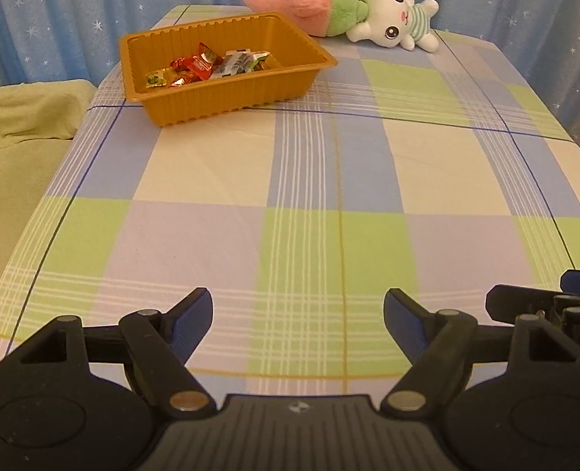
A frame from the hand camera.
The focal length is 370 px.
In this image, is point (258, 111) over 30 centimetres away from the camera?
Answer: yes
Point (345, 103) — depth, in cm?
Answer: 50.9 centimetres
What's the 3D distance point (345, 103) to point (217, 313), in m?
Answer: 0.354 metres
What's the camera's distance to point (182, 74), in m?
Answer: 0.520 metres
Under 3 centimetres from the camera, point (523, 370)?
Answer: no
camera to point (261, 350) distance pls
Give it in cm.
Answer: 29.4 centimetres
